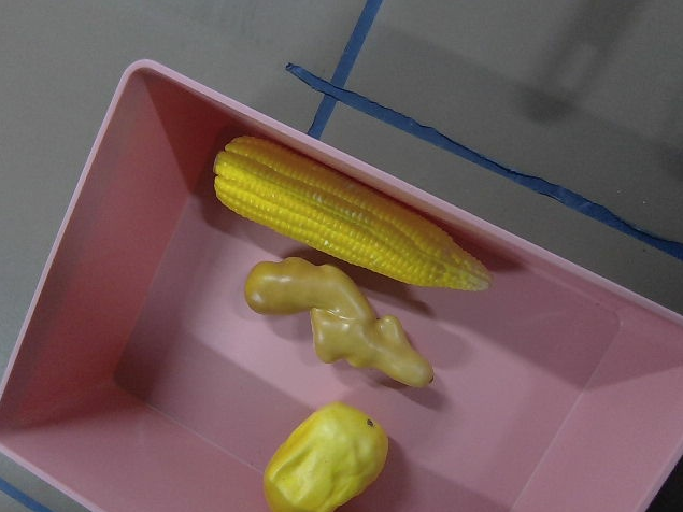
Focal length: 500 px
### how about the ginger root @ (337, 323), is it farther than 30 inches from the camera
Yes or no?
No.

### What's the distance to the surface at (290, 232) from the camera position? (Unit: inches) Leave out the unit.
12.4

### What's the distance from my viewpoint to the corn cob @ (342, 214)? (Unit: inches) Leave out the unit.
11.8

### I want to know how far the surface at (243, 297) is from the camera. (Unit: inches) Leave out the unit.
14.2

### I want to know how far the surface at (195, 410) is from the camera. (Unit: inches) Leave out the unit.
14.7

### I want to know how far the surface at (386, 418) is from the corn cob @ (342, 214). (Unit: inches) Leave out the unit.
5.9

